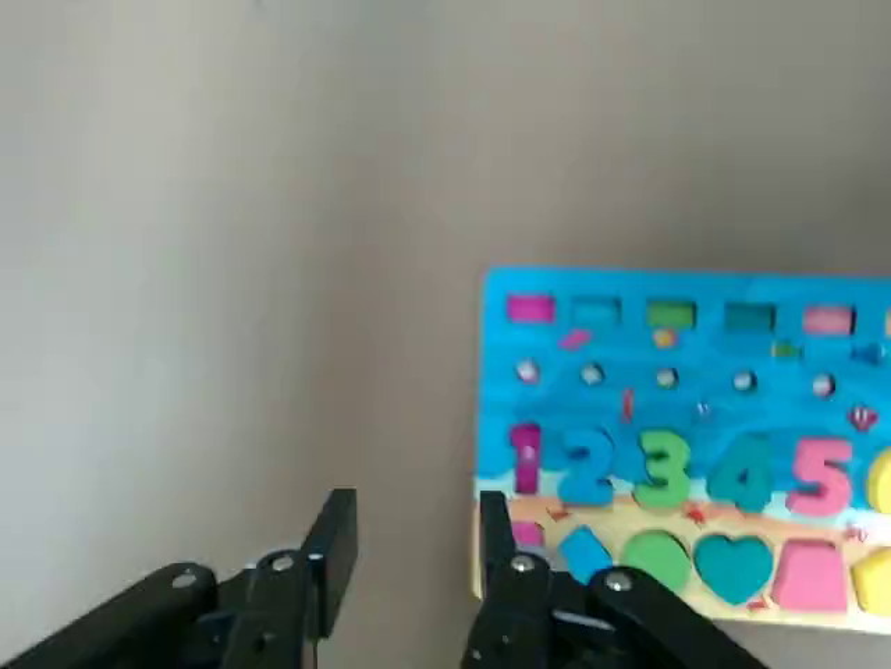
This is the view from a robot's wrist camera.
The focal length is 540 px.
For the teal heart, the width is 3.7 centimetres.
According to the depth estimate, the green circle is 27.9 centimetres from the camera.
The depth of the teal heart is 27.5 centimetres.
